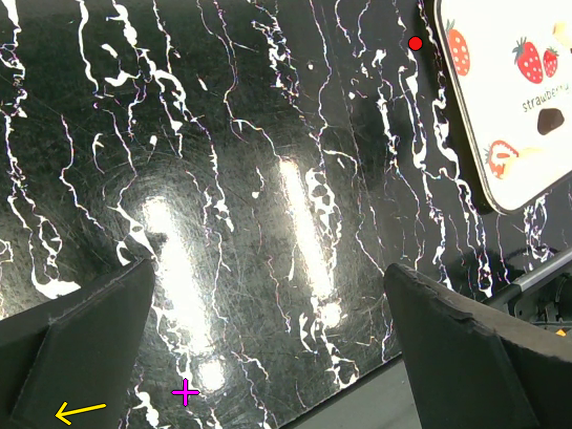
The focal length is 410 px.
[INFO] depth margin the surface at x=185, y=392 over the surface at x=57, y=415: 22 cm
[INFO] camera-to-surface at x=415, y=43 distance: 42 cm
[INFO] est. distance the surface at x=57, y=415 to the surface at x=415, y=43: 44 cm
